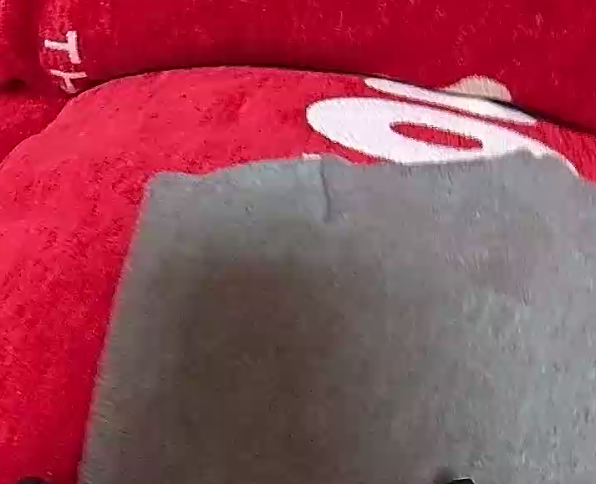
**Are the camera and the surface at (15, 71) less than 20 in apart? Yes or no?**
yes

**What distance is the surface at (432, 44) from the camera at? Tell me briefly.**
Around 9.9 in.

**Where in the image do you see a grey small garment, and how far from the camera (in inches)?**
(407, 357), 5.4 in

